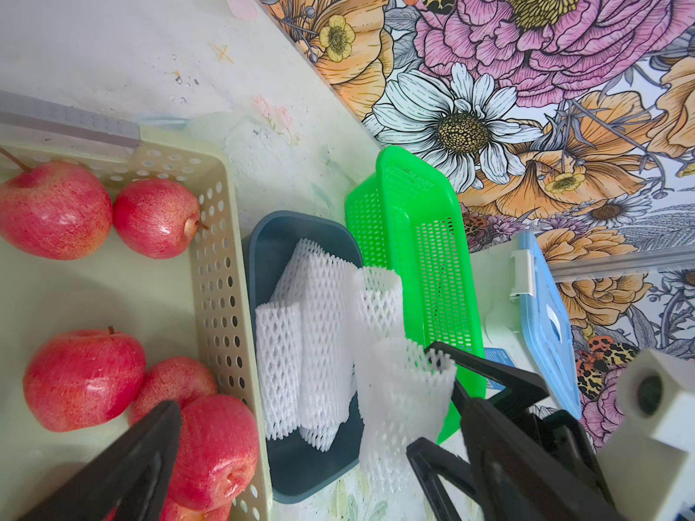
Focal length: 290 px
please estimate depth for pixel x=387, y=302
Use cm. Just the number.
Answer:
25.7
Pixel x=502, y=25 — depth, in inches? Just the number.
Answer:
16.9
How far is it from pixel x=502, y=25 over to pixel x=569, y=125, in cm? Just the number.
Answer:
22.0
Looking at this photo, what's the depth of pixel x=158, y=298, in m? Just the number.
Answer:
0.247
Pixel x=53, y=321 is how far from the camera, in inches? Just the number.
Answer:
7.6
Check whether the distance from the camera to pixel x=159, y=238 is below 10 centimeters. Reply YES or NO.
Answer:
NO.
